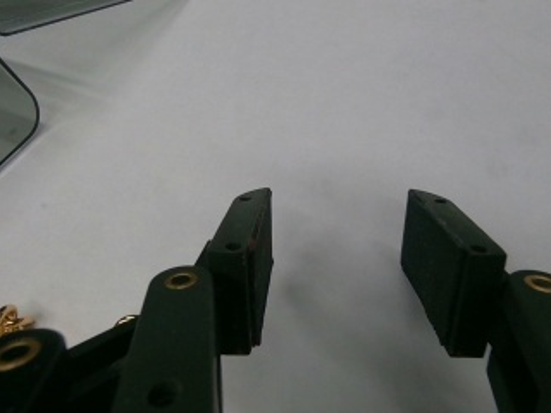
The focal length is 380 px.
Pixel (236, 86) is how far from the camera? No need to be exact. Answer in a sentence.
The range from the camera to pixel (236, 86) is 0.17 metres.
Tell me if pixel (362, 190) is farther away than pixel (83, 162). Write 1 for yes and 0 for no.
0
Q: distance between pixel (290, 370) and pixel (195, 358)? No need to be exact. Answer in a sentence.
Measured in 3D, the distance from pixel (290, 370) to pixel (195, 358) is 0.06 metres.
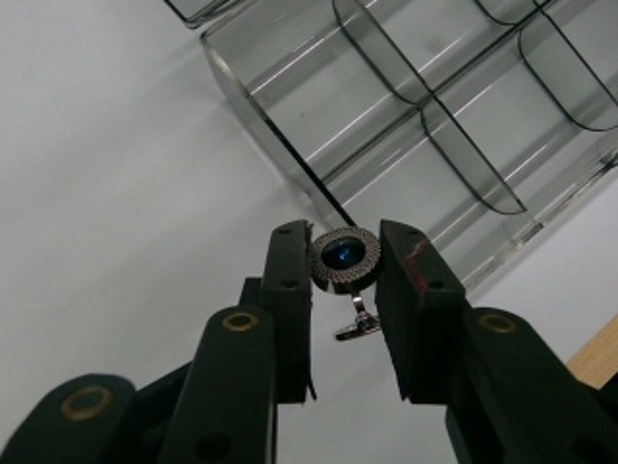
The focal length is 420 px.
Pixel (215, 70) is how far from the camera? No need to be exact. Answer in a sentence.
The range from the camera to pixel (215, 70) is 0.18 metres.
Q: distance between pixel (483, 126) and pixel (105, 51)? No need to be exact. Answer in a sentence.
Measured in 3D, the distance from pixel (483, 126) to pixel (105, 51) is 0.17 metres.
